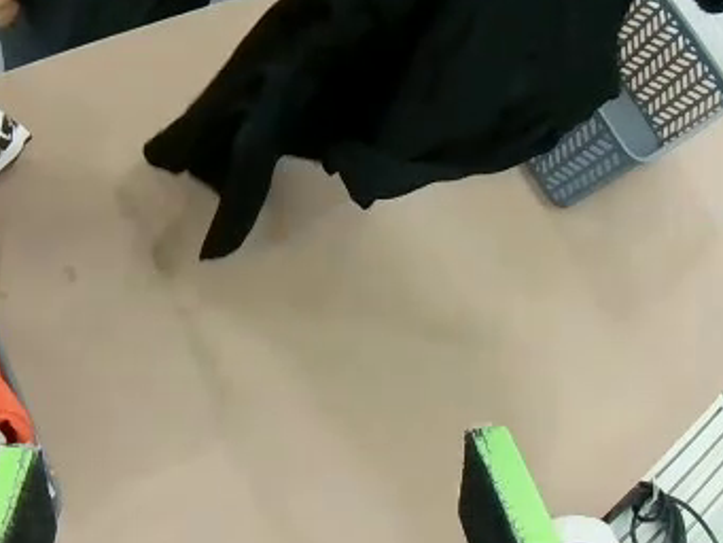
pixel (679, 325)/pixel (71, 391) farther from lens: pixel (679, 325)
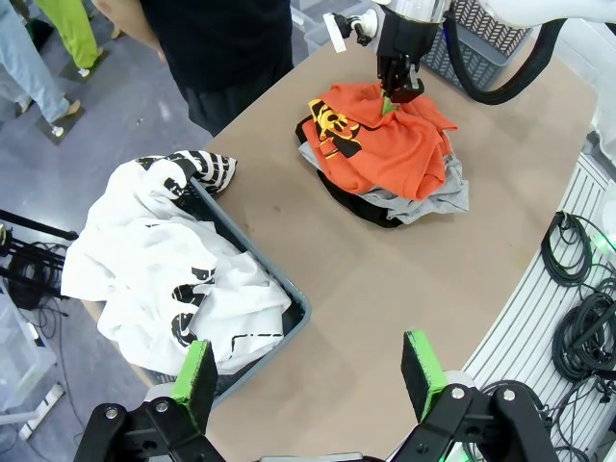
pixel (36, 52)/pixel (195, 51) farther from lens: pixel (36, 52)
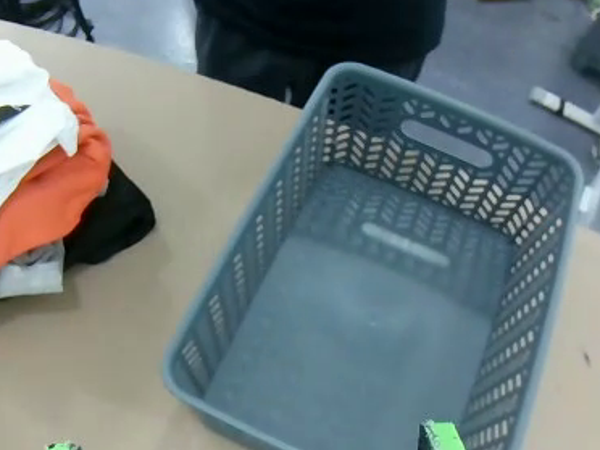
pixel (329, 236)/pixel (33, 2) farther from lens: pixel (33, 2)
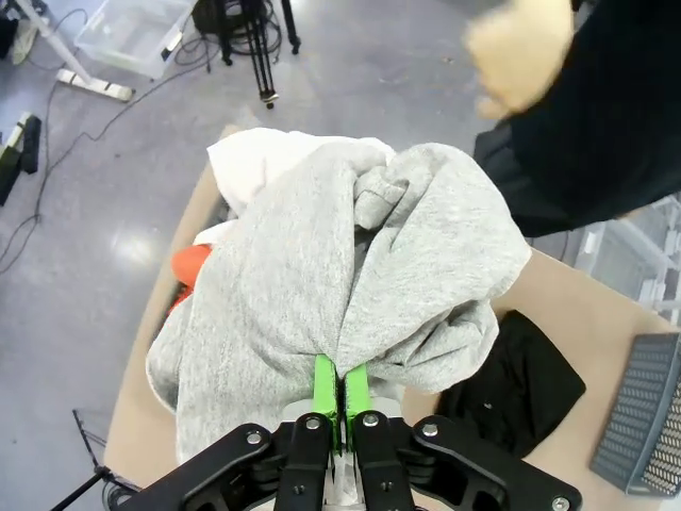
pixel (266, 109)/pixel (330, 204) farther from lens: pixel (266, 109)
